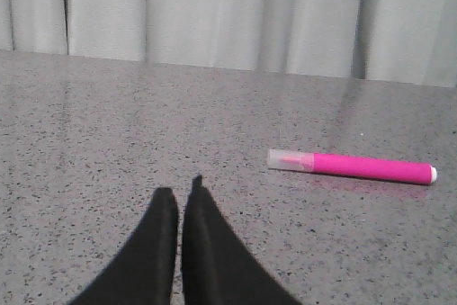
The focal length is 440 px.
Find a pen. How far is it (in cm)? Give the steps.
Position in the image: (282, 159)
Edges: (268, 157), (436, 175)
Span in pixels = √((436 - 268)² + (175 - 157)²) = 169 px
Physical span ≈ 13.1 cm
Distance = focal length · physical span / span in pixels = 440 · 13.1 / 169 = 34.1 cm
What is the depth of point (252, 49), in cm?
61.5
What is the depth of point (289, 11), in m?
0.615
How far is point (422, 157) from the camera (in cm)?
40.3
